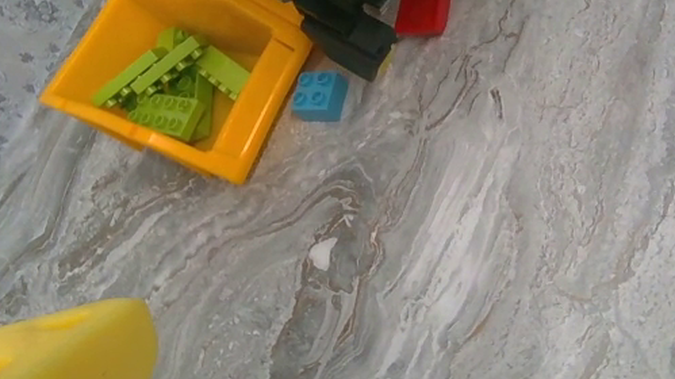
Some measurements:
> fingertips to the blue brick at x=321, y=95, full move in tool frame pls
left by 0.066 metres, down by 0.067 metres, forward by 0.278 metres
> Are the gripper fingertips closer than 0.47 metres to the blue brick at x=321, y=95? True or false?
true
